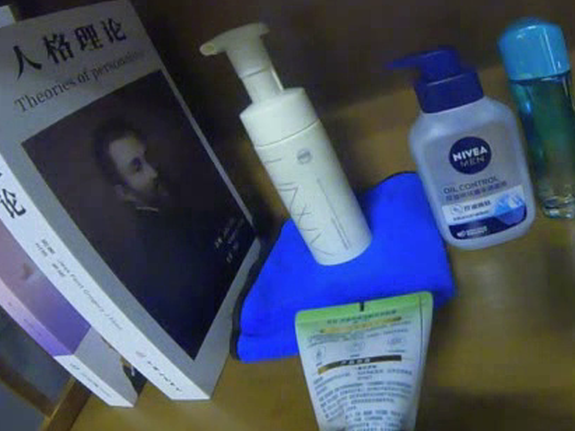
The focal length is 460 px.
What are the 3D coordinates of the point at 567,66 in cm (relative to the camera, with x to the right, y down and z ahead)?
(14.5, -9.8, 20.3)

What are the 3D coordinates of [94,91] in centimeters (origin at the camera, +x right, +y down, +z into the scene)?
(-11.5, -8.4, 24.3)

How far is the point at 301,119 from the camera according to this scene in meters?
0.26

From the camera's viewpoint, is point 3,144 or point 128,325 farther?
point 128,325

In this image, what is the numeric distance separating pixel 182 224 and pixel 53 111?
0.12 meters

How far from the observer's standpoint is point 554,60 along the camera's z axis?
19.8cm

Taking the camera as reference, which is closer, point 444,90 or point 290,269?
point 444,90

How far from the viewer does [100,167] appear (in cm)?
23.7

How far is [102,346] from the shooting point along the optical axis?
0.894 ft

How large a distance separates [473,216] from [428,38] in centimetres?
15.8

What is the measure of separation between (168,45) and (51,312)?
0.25 m

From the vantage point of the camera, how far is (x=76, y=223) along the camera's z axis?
212 millimetres

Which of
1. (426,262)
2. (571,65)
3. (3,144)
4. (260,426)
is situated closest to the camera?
(3,144)

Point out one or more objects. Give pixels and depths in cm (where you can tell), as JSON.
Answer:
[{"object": "white pump bottle", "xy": [298, 150], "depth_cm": 26.2}, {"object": "clear blue bottle", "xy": [549, 122]}, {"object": "blue cloth", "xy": [385, 276], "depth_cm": 24.6}, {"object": "blue-capped pump bottle", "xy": [469, 157], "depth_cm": 23.1}, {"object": "squeeze tube", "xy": [365, 367]}]

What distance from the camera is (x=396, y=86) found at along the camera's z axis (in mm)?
328

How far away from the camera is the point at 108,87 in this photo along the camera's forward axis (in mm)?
255

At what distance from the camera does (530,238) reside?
0.25 m

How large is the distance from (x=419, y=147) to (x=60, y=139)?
191 millimetres
